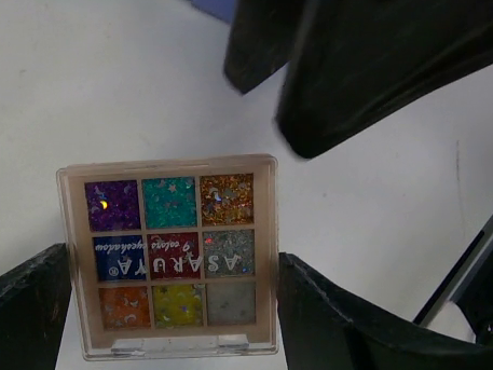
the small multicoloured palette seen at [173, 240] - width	7 centimetres
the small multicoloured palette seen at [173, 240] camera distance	14 centimetres
